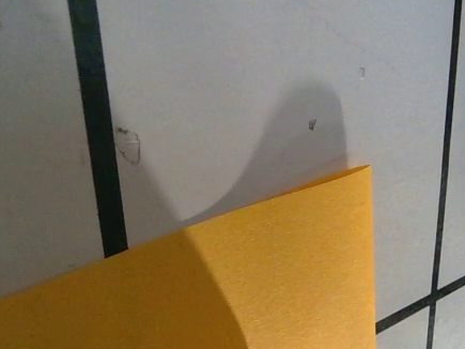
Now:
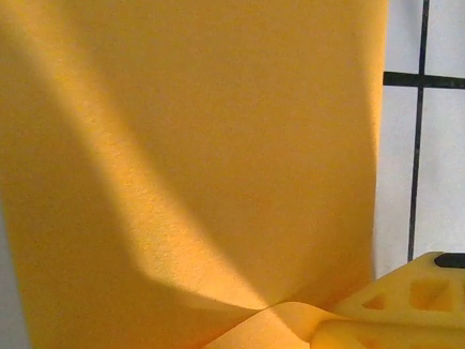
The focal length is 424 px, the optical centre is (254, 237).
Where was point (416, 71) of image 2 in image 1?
[428, 291]
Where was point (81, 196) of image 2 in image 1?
out of view
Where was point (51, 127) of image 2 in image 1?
out of view
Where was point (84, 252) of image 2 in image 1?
out of view
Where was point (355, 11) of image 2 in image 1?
[361, 285]
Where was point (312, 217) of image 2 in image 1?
out of view
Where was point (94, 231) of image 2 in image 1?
out of view
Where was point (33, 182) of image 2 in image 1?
out of view
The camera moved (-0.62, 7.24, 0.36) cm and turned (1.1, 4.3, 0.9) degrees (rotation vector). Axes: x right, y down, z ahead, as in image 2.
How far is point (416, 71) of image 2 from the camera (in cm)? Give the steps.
Match in image 1: (428, 291)
Lens distortion: small
Without the rotation = (428, 291) rotated by (-1.1, -4.3, -0.9) degrees = (393, 295)
Shift in y = 295 − 71 = 224 px
Pixels from centre = 295 − 237 = 58 px
Depth = (focal length × move down − pixels from centre × move ahead) ÷ shift = (424 × 7.24 − 58 × 0.36) ÷ 224 = (3069.76 − 20.88) ÷ 224 = 3048.88 ÷ 224 = 13.6 cm
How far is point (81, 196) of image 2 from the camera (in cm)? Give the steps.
Match in image 1: out of view, so can't triangulate
Depth by eye ≈ 7.0 cm
